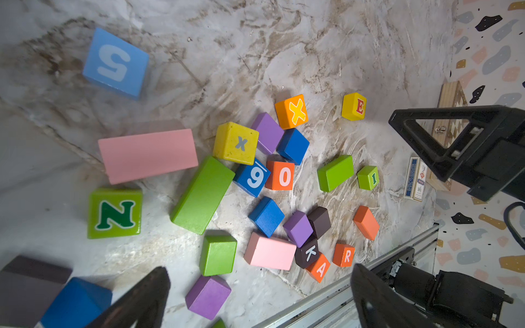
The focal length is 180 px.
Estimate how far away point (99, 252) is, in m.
0.138
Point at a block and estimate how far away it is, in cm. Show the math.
Location: (115, 65)
Endpoints: (107, 88), (125, 42)
Apparent span = √((125 - 107)² + (88 - 42)²) = 49 px
Real span ≈ 3.1 cm
Depth = focal length · real span / apparent span = 180 · 3.1 / 49 = 11.4 cm
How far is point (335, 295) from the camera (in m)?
0.313
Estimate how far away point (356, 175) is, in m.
0.307
